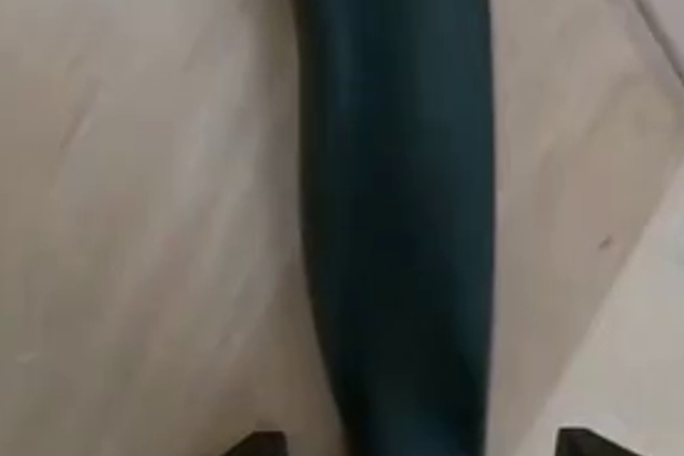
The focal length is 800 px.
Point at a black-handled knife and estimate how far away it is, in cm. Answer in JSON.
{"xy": [397, 199], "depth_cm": 9.9}
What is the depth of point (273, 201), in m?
0.103
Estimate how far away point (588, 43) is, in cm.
11.6
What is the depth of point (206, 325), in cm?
10.4
